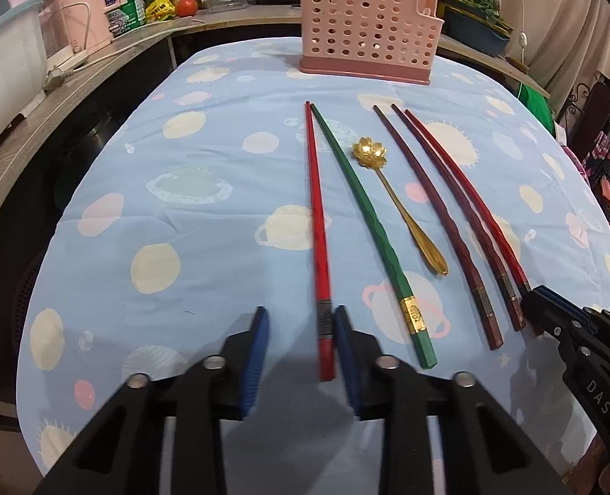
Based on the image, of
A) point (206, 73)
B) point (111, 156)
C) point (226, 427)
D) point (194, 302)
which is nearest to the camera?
point (226, 427)

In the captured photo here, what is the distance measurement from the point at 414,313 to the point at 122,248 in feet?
0.604

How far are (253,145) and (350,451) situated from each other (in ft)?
0.704

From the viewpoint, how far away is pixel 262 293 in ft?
0.441

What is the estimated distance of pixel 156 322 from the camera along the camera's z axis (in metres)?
0.122

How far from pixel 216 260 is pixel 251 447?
0.337 ft

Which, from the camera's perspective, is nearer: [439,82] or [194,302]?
[194,302]

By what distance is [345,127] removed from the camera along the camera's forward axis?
213 millimetres

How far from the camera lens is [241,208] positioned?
163mm

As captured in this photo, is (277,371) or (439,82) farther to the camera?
(439,82)

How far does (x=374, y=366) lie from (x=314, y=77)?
1.041ft

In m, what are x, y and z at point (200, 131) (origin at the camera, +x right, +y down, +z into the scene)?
(-0.095, -0.106, 0.208)

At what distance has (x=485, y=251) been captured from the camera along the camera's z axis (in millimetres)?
150

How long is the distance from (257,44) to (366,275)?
1.533 feet

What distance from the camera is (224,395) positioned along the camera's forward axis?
0.066 meters

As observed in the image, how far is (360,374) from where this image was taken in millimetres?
76

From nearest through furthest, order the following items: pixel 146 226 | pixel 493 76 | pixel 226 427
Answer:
pixel 226 427 < pixel 146 226 < pixel 493 76

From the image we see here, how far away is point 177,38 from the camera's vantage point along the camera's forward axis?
17.20 inches

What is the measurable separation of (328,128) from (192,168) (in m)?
0.118

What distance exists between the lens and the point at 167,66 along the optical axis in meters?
0.454

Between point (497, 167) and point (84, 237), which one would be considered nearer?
point (84, 237)

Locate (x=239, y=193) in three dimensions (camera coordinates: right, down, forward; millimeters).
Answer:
(-44, -36, 169)

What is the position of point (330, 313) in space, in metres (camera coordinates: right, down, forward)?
(0.013, 0.033, 0.128)
